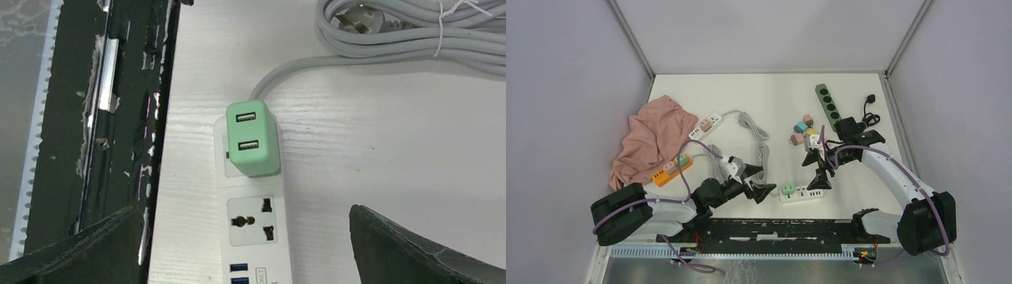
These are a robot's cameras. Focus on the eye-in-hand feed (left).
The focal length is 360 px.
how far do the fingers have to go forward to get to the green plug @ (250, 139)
Roughly 7.0 cm.
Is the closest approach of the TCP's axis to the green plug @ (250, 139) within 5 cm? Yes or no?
Yes.
